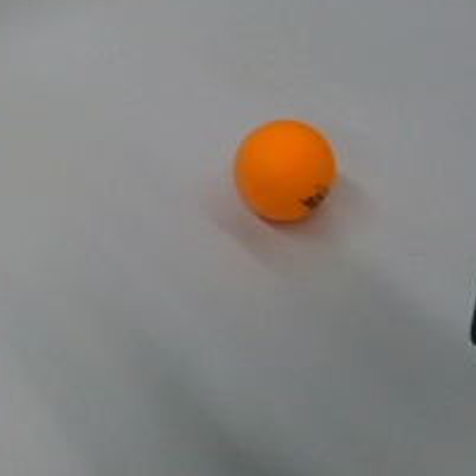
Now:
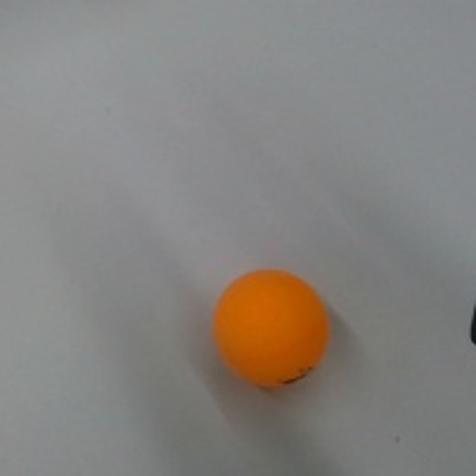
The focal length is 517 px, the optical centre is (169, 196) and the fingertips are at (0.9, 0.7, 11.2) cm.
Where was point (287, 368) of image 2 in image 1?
[303, 184]
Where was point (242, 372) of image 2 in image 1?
[260, 208]
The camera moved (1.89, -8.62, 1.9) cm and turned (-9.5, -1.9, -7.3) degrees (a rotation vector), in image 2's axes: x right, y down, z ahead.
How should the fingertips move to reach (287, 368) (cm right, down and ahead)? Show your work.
Match in image 1: (303, 184)
Lens distortion: small
Corrected for the turn = (303, 184) rotated by (9.5, 1.9, 7.3) degrees = (330, 116)
Shift in y = 116 - 368 = -252 px
Pixels from centre = 116 - 196 = -80 px
Depth = (focal length * move down - pixels from centre * move ahead) / shift = (517 * (-8.62) - (-80) * 1.9) / (-252) = (-4456.54 - (-152)) / (-252) = -4304.54 / (-252) = 17.1 cm
Right of the camera = (x - centre x) * depth / focal length = (287 - 169) * 17.1 / 517 = 3.9 cm
Down from the camera = (y - centre y) * depth / focal length = (368 - 196) * 17.1 / 517 = 5.7 cm
Offset = (right, down, depth) - fingertips = (3.9, 5.7, 17.1) - (0.9, 0.7, 11.2) = (3.0, 5.0, 5.9) cm
Is that point where the fingertips would close? no
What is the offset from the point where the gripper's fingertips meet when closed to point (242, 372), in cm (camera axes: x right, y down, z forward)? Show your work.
Match in image 1: (260, 208)
Lens distortion: small
Corrected for the turn = (260, 208) rotated by (9.5, 1.9, 7.3) degrees = (282, 135)
Shift in y = 135 - 372 = -237 px
Pixels from centre = 135 - 196 = -61 px
Depth = (focal length * move down - pixels from centre * move ahead) / shift = (517 * (-8.62) - (-61) * 1.9) / (-237) = (-4456.54 - (-115.9)) / (-237) = -4340.64 / (-237) = 18.3 cm
Right of the camera = (x - centre x) * depth / focal length = (242 - 169) * 18.3 / 517 = 2.6 cm
Down from the camera = (y - centre y) * depth / focal length = (372 - 196) * 18.3 / 517 = 6.2 cm
Offset = (right, down, depth) - fingertips = (2.6, 6.2, 18.3) - (0.9, 0.7, 11.2) = (1.7, 5.5, 7.1) cm
Is that point where the fingertips would close? no
